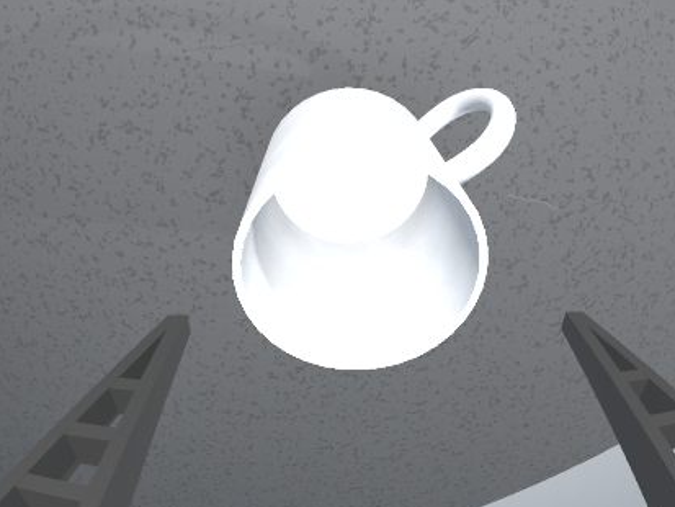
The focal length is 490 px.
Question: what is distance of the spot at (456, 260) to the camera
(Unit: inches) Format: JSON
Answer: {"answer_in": 7.8}

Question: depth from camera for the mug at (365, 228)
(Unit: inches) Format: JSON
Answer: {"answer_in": 10.8}

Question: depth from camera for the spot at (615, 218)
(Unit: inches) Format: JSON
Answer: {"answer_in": 11.0}

